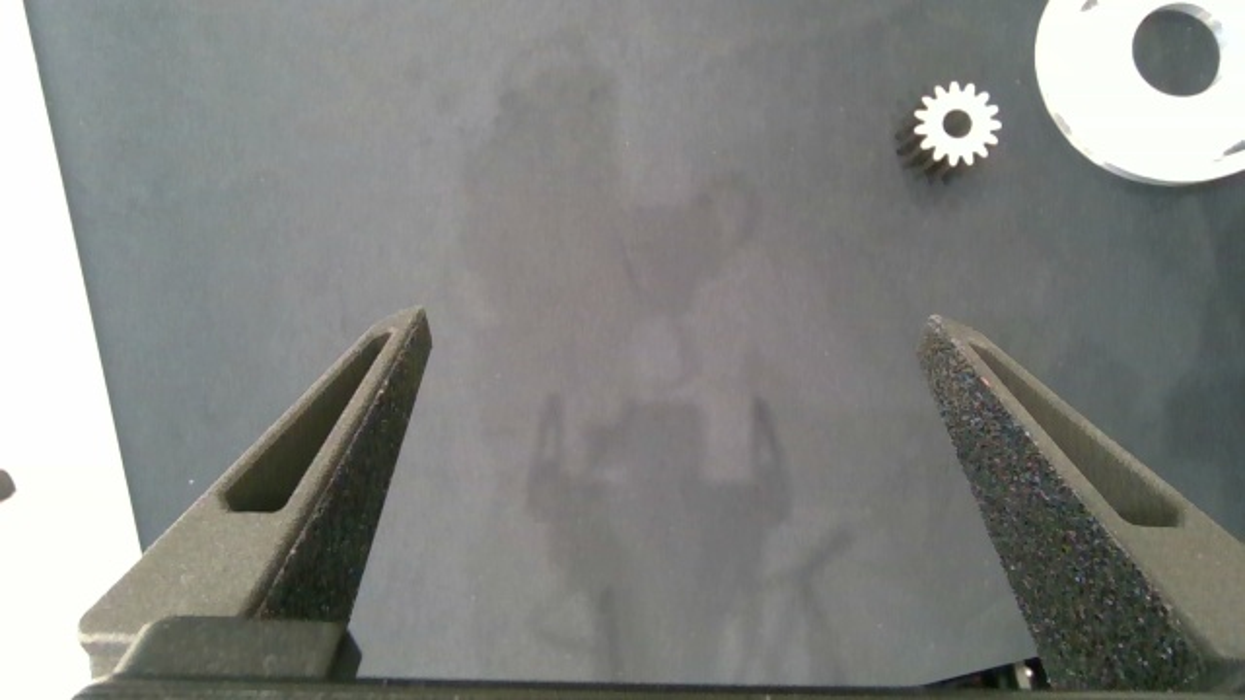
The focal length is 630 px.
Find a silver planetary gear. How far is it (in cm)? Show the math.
Position in the image: (944, 137)
Endpoints: (917, 109), (985, 155)
Apparent size = sqrt((985 - 917)^2 + (155 - 109)^2) = 82 px
Physical size: about 4.1 cm
Distance from the camera = focal length * physical size / apparent size = 630 * 4.1 / 82 = 31.5 cm
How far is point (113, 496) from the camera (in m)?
0.34
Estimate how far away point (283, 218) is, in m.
0.34
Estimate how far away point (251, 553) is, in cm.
7.0
